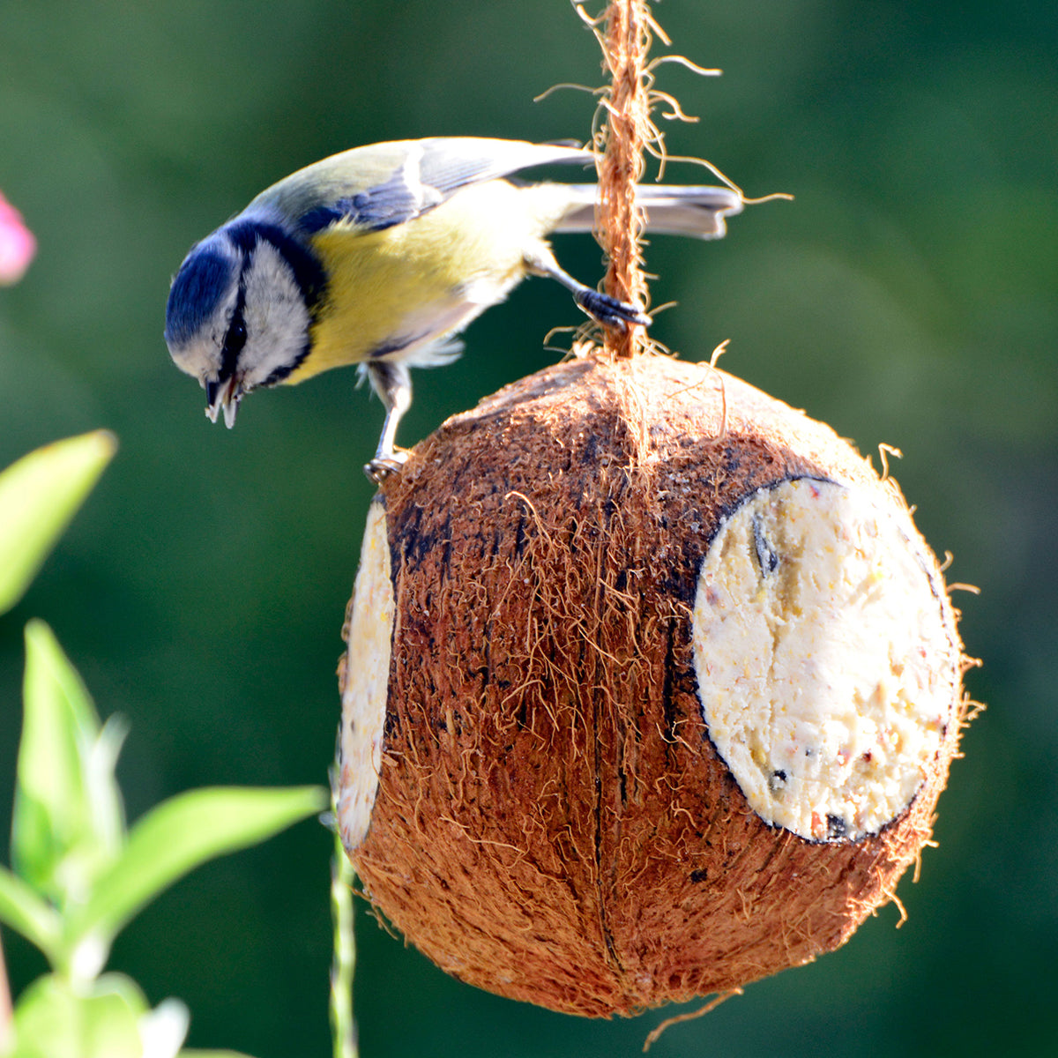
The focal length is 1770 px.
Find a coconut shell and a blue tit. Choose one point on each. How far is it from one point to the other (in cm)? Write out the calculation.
Coconut shell: at (596, 699), depth ~ 28.0 cm
Blue tit: at (390, 264), depth ~ 36.7 cm
Gap across the image ~ 9.1 cm
Depth gap = 36.7 - 28.0 = 8.7 cm
Distance = sqrt(gap across the image**2 + depth gap**2) = sqrt(9.1**2 + 8.7**2) = 12.6 cm
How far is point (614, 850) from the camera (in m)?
0.280
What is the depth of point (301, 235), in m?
0.376
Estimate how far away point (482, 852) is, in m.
0.287
